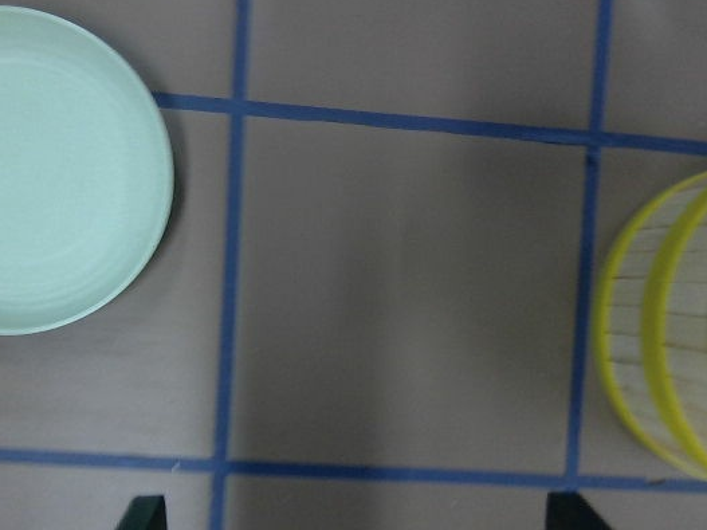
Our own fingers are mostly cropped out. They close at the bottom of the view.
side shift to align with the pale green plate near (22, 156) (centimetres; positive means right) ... -19.5
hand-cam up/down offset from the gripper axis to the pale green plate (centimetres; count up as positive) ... 11.5
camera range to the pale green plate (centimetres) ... 40.2
